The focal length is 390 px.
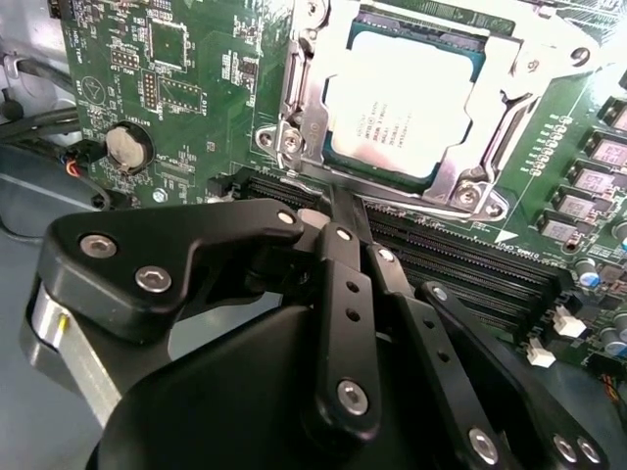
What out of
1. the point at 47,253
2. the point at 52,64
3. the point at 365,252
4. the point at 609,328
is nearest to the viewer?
the point at 47,253

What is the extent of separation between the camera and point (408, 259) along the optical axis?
16.9cm

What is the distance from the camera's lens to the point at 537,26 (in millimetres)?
112

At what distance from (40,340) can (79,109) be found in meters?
0.14

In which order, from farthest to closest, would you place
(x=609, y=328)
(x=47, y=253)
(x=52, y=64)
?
(x=52, y=64)
(x=609, y=328)
(x=47, y=253)

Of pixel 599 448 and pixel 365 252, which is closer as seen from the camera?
pixel 599 448

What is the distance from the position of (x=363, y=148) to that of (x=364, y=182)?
1.5cm

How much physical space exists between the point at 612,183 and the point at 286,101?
0.381ft

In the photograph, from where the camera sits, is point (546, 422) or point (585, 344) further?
point (585, 344)

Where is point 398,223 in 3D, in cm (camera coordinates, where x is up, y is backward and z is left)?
(0.4, -16.2, -3.6)

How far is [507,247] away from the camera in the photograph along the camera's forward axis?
0.15 meters

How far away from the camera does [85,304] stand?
0.220 feet

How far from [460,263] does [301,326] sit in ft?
0.34

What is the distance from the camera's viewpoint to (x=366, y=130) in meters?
0.14

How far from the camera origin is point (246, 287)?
109mm

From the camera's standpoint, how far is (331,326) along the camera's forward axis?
0.08 m

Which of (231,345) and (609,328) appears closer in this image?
(231,345)

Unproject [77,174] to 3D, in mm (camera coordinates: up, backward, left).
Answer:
(27, -176, 107)

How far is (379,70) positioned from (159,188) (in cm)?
12.3

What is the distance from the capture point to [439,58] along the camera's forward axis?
0.12 m

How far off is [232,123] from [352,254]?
0.08 metres

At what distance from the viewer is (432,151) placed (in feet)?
0.45

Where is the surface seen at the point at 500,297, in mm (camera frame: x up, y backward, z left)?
(-27, -165, -80)
